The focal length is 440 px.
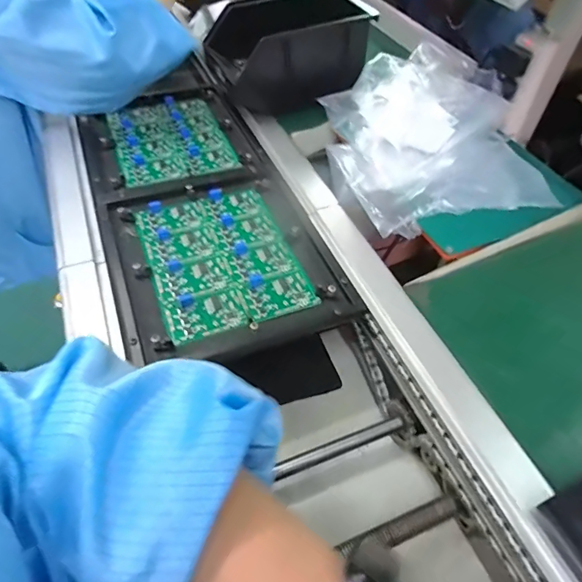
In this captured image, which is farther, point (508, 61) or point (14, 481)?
point (508, 61)

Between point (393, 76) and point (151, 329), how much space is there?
52.1 centimetres

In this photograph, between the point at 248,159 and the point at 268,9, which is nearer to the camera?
the point at 248,159

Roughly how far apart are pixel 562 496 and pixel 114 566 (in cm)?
28.2

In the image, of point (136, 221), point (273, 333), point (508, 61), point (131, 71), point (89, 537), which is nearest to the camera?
point (89, 537)

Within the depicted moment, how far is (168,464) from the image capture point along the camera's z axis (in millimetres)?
189

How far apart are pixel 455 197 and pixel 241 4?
47.3 centimetres

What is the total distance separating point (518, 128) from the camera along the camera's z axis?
72.6cm

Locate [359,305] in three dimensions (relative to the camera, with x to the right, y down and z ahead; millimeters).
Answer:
(70, 15, 450)

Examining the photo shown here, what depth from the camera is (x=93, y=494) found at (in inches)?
7.17

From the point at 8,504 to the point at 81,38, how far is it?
1.870 feet

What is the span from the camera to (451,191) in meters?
0.521

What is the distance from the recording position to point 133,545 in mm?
174

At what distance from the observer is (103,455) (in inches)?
7.57

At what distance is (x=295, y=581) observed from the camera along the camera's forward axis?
0.576ft

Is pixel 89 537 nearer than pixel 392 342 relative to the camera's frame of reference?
Yes

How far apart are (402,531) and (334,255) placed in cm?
28.1

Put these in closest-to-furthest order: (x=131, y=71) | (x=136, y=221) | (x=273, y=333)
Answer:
1. (x=273, y=333)
2. (x=136, y=221)
3. (x=131, y=71)

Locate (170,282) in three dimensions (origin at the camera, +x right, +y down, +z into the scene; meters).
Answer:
(-0.129, -0.009, 0.470)

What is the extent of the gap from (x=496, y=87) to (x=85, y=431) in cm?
70.0

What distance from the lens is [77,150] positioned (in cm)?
61.7

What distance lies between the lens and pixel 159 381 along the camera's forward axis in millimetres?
232

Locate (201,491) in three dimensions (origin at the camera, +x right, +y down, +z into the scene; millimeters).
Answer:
(-37, 83, 182)
